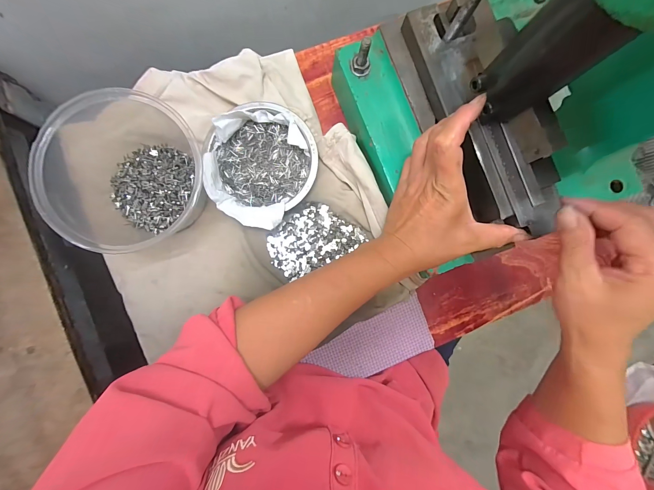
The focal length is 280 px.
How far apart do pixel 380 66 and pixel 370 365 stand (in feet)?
1.073

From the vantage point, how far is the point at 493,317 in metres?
0.342

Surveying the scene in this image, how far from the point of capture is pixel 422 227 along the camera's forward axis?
0.227 m

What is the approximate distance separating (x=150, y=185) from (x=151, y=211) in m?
0.028

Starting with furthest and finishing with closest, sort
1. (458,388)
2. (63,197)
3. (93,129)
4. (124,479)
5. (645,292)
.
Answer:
(458,388) → (93,129) → (63,197) → (645,292) → (124,479)

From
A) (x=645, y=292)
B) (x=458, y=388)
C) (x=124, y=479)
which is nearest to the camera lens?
(x=124, y=479)

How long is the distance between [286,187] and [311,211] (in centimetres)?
3.9

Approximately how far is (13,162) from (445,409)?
134.1 cm

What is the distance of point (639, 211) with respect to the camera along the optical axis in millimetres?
191

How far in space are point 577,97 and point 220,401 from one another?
41.7 cm

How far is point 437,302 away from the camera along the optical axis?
338 millimetres

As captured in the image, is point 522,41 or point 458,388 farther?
point 458,388

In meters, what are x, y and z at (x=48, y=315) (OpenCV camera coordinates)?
(-0.270, 0.068, 0.267)

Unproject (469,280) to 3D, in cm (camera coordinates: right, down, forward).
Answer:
(17.6, 4.4, 34.0)

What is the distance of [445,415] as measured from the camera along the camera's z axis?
1.075 meters

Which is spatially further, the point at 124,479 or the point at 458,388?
the point at 458,388

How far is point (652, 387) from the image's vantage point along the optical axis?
110.9cm

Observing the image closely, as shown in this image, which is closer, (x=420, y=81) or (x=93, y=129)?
(x=420, y=81)

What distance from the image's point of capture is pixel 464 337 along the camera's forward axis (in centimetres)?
108.3

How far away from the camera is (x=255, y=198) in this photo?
1.036ft

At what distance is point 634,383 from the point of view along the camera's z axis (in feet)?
3.736

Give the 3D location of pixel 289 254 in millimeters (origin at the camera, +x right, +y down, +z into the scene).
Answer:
(-43, 10, 315)

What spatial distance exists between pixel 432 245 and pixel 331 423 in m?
0.197
